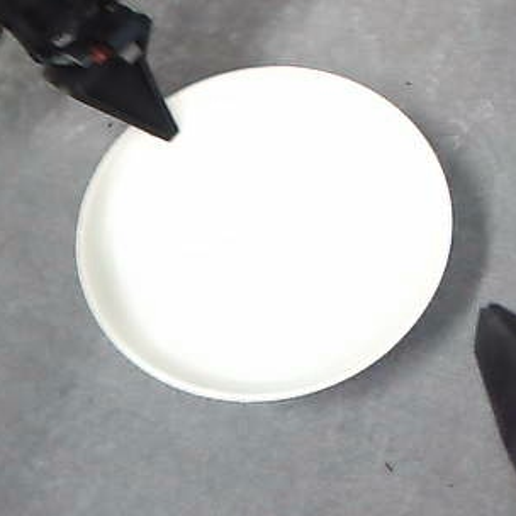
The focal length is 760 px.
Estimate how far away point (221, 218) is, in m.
0.455
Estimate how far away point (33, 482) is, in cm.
40.6
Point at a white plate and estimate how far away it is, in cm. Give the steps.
Pixel: (258, 252)
Edge pixels: (117, 346), (413, 124)
Apparent size = √((413 − 117)² + (346 − 124)²) = 370 px
True size ≈ 20.3 cm
Depth = focal length × true size ÷ apparent size = 760 × 20.3 ÷ 370 = 41.7 cm
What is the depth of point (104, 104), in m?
0.437
